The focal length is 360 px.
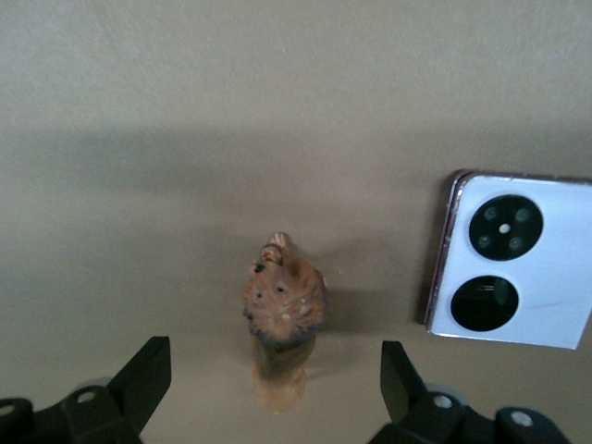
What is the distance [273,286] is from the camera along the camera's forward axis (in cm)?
14.0

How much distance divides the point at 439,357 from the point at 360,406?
0.189ft

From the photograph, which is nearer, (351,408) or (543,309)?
(543,309)

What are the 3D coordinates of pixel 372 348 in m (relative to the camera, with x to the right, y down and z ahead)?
(0.042, 0.069, 0.203)

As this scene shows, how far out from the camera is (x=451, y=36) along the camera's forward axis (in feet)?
0.496

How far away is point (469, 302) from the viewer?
0.561ft

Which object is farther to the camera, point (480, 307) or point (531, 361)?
point (531, 361)

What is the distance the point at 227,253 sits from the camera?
196 millimetres

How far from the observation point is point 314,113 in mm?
167

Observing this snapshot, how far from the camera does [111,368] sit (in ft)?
0.763

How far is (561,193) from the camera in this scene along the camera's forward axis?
0.496 ft

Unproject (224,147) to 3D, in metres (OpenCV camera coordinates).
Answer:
(-0.037, -0.039, 0.177)

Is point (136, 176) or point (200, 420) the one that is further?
point (200, 420)

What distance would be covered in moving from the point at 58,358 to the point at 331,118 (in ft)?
0.761

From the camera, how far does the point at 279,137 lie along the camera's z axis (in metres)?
0.173

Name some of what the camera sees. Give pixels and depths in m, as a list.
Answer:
- lion statue (282, 319): 0.138 m
- phone (509, 264): 0.163 m

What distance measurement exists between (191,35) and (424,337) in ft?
0.634

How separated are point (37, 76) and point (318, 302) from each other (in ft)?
0.575
